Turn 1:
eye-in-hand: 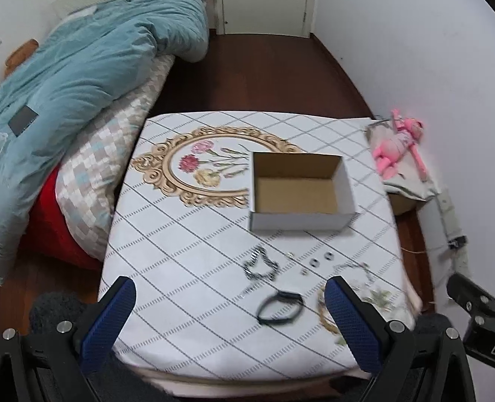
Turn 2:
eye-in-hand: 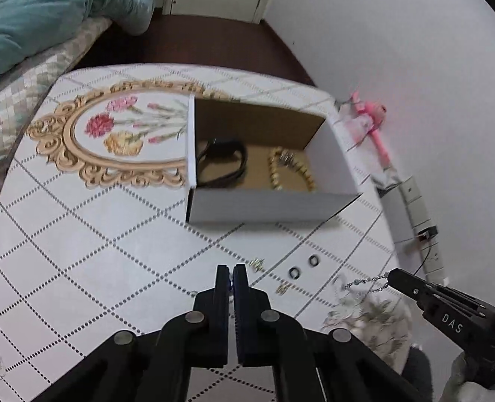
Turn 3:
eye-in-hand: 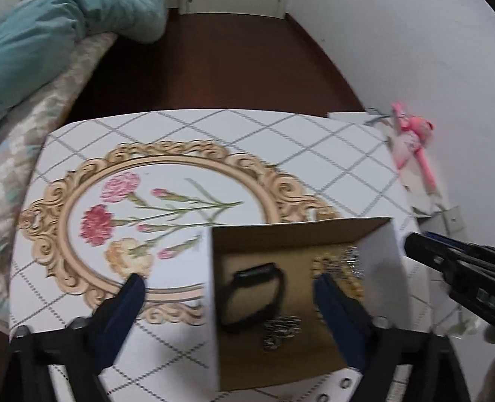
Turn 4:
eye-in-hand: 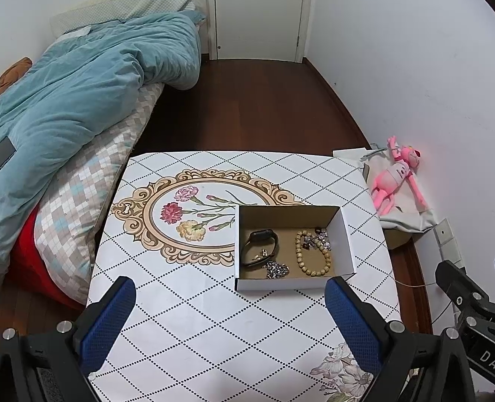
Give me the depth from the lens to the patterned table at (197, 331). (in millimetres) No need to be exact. 299 mm
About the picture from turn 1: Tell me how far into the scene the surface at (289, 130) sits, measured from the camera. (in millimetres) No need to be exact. 515 mm
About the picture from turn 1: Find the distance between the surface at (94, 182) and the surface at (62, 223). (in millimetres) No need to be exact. 126 mm
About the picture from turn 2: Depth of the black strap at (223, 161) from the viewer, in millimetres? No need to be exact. 276 mm
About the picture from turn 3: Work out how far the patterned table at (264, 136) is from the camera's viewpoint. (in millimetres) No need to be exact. 294 mm
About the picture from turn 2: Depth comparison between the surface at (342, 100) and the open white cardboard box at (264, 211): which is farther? The surface at (342, 100)
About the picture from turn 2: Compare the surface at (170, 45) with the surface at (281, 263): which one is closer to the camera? The surface at (281, 263)
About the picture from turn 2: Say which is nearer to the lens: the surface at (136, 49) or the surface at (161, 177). The surface at (161, 177)
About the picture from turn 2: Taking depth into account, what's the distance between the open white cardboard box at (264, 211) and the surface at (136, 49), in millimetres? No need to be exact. 1448 mm
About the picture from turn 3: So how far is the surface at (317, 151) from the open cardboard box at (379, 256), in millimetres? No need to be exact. 160 mm
